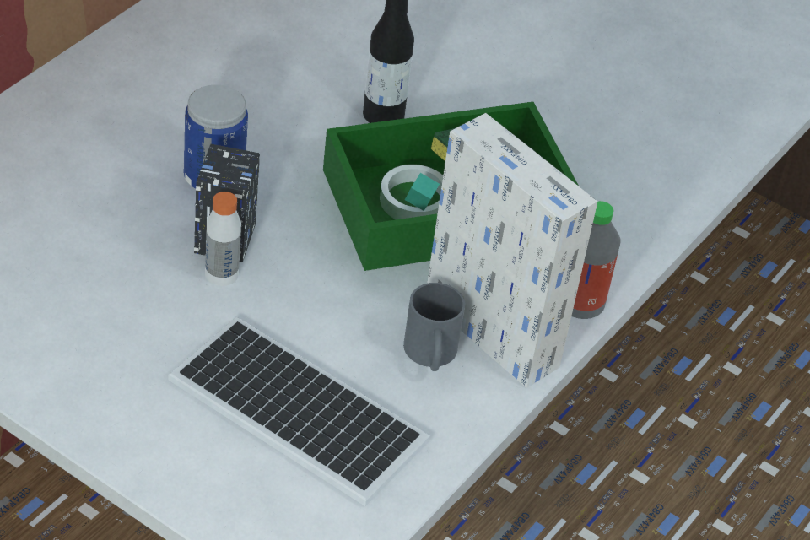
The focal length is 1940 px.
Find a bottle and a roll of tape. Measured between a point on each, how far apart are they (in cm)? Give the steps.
Bottle: pixel (223, 240), depth ~ 244.1 cm
Roll of tape: pixel (402, 177), depth ~ 265.9 cm
Gap in the image plane ~ 24.3 cm
Depth gap = 265.9 - 244.1 = 21.8 cm
Straight-line distance = sqrt(gap in the image plane**2 + depth gap**2) = sqrt(24.3**2 + 21.8**2) = 32.6 cm
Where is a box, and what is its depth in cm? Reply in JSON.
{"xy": [510, 246], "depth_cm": 231.9}
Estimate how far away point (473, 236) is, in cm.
237.0
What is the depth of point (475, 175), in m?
2.31
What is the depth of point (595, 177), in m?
2.72
